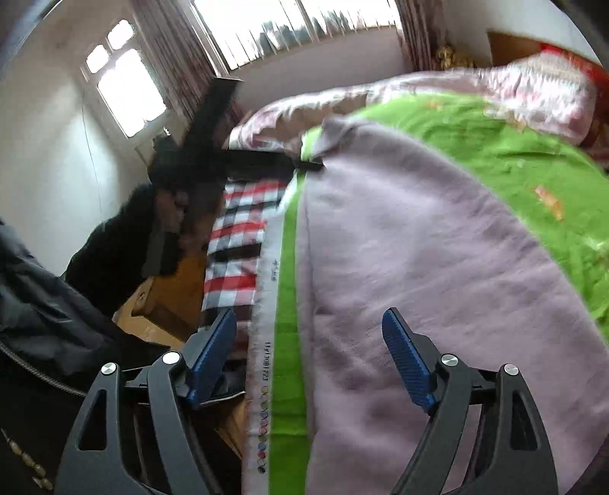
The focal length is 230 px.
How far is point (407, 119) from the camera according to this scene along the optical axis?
34.3 centimetres

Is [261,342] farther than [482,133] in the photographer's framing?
No

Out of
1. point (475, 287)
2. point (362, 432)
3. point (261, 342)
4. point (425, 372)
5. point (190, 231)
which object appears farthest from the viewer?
point (190, 231)

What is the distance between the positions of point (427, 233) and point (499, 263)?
0.074 meters

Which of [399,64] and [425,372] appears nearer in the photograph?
[425,372]

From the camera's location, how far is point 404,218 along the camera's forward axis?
8.40 inches

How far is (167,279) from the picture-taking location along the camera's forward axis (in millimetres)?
464

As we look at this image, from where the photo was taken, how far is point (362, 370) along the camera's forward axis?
140 mm

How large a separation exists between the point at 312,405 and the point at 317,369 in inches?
1.09

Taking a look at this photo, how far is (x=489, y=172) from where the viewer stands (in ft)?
0.719

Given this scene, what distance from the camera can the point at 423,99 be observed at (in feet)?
1.297

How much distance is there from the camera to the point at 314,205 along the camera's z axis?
273mm

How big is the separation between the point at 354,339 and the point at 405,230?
0.111m

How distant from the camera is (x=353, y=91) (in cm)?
86.7

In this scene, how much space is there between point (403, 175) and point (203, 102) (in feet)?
0.758

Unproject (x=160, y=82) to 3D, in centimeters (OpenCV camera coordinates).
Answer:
(-128.7, -151.4, 137.0)

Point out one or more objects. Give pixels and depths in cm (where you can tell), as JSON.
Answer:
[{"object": "pink quilted cover", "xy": [514, 87]}, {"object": "bright green printed sheet", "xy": [475, 152], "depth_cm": 24.6}]

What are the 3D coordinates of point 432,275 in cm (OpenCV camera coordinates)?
(10.1, 1.8, 16.6)
